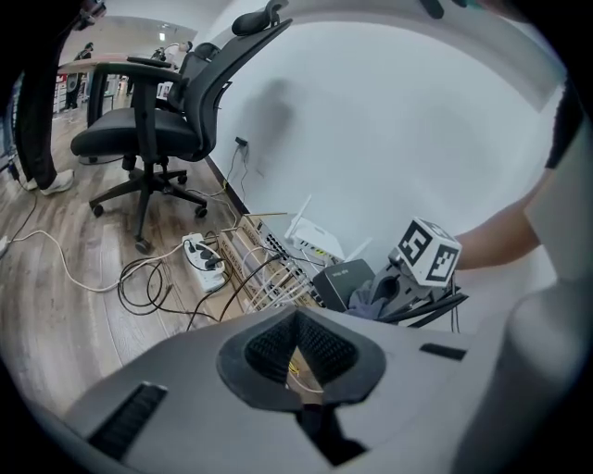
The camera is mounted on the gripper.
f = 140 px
Of the pair pixel <305, 120> and pixel <350, 127>, the one farther out is pixel <305, 120>.
Of the pair pixel <275, 205> and pixel <357, 330>, the one farther out is pixel <275, 205>.
The distance between the lens and pixel <362, 176> is 449 mm.
Measured from the camera, pixel <346, 168> is 474 mm away.
Measured point to point, pixel <182, 155> and pixel <305, 120> are 564 mm apart.
The camera sees pixel <182, 155> at a depth of 455 mm.
